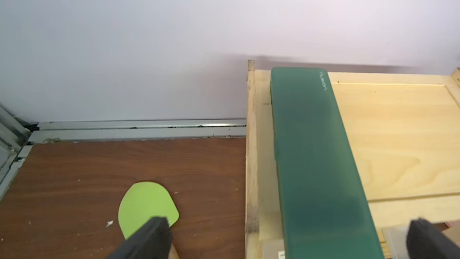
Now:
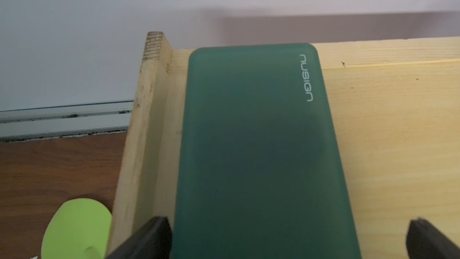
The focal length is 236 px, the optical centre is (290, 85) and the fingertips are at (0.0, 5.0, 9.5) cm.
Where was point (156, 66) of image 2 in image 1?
[254, 74]
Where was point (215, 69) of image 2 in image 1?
[283, 75]
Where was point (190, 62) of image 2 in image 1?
[272, 72]
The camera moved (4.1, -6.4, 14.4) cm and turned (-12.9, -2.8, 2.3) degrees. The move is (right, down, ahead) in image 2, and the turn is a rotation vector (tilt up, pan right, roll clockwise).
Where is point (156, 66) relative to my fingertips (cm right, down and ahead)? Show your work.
Match in image 1: (254, 74)
Lens distortion: small
Corrected for the turn = (254, 74) rotated by (12.9, 2.8, -2.3) degrees = (263, 21)
Shift in x = 263 − 156 = 107 px
Pixels from centre = 263 − 290 = -27 px
Depth = (focal length × move right − pixels from centre × move ahead) ÷ shift = (236 × 4.1 − (-27) × 14.4) ÷ 107 = (967.6 − (-388.8)) ÷ 107 = 1356.4 ÷ 107 = 12.7 cm
Right of the camera = (x − centre x) × depth ÷ focal length = (156 − 290) × 12.7 ÷ 236 = -7.2 cm
Down from the camera = (y − centre y) × depth ÷ focal length = (66 − 85) × 12.7 ÷ 236 = -1.0 cm
Offset = (right, down, depth) − fingertips = (-7.2, -1.0, 12.7) − (0.0, 5.0, 9.5) = (-7.2, -6.0, 3.2) cm
Between the fingers? no
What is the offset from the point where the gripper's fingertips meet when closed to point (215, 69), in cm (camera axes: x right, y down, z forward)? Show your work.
Match in image 1: (283, 75)
Lens distortion: small
Corrected for the turn = (283, 75) rotated by (12.9, 2.8, -2.3) degrees = (293, 20)
Shift in x = 293 − 215 = 78 px
Pixels from centre = 293 − 290 = 3 px
Depth = (focal length × move right − pixels from centre × move ahead) ÷ shift = (236 × 4.1 − 3 × 14.4) ÷ 78 = (967.6 − 43.2) ÷ 78 = 924.4 ÷ 78 = 11.9 cm
Right of the camera = (x − centre x) × depth ÷ focal length = (215 − 290) × 11.9 ÷ 236 = -3.8 cm
Down from the camera = (y − centre y) × depth ÷ focal length = (69 − 85) × 11.9 ÷ 236 = -0.8 cm
Offset = (right, down, depth) − fingertips = (-3.8, -0.8, 11.9) − (0.0, 5.0, 9.5) = (-3.8, -5.8, 2.4) cm
Between the fingers? no
